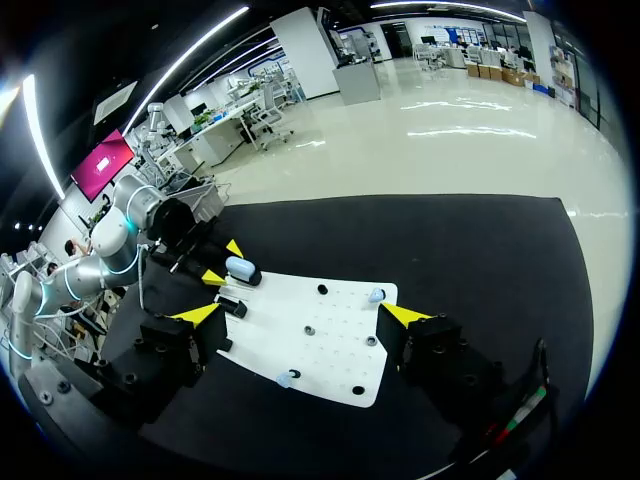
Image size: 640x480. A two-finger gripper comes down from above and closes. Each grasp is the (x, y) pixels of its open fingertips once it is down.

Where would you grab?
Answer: [[275, 380], [307, 377]]

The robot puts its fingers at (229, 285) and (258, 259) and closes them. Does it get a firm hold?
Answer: No

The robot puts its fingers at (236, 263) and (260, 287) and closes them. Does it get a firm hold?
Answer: Yes

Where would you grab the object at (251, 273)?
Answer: [[241, 286], [254, 262]]

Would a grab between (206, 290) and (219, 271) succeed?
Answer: Yes

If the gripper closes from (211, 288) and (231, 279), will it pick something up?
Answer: No

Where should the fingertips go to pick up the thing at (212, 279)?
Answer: [[204, 289], [217, 269]]

